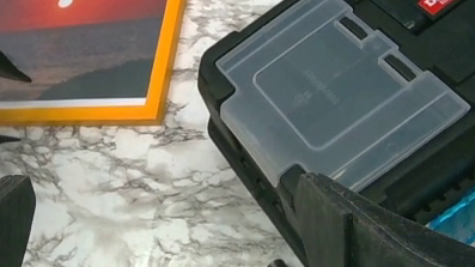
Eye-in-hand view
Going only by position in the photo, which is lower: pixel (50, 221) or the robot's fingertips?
pixel (50, 221)
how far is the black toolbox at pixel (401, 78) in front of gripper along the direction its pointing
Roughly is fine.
about 0.13 meters
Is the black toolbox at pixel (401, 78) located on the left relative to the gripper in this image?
no
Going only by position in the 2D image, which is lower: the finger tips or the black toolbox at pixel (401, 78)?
the finger tips
